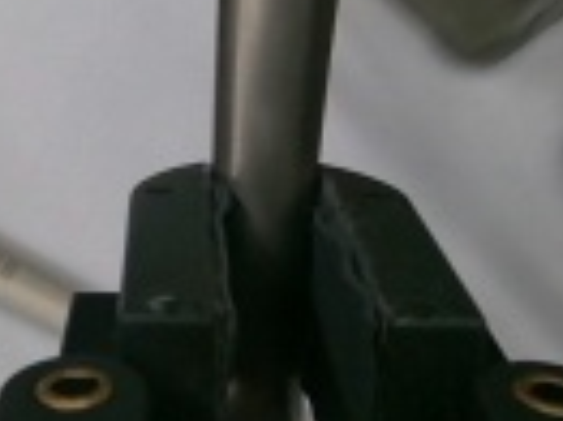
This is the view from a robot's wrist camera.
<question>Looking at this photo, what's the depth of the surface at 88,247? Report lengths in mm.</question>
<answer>That's 204 mm.</answer>
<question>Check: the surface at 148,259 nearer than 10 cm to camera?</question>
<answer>yes</answer>
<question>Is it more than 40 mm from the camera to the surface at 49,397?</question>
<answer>yes</answer>
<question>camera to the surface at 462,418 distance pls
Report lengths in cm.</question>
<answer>It's roughly 7.3 cm from the lens.</answer>
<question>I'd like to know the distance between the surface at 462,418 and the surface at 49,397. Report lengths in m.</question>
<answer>Around 0.031 m.</answer>
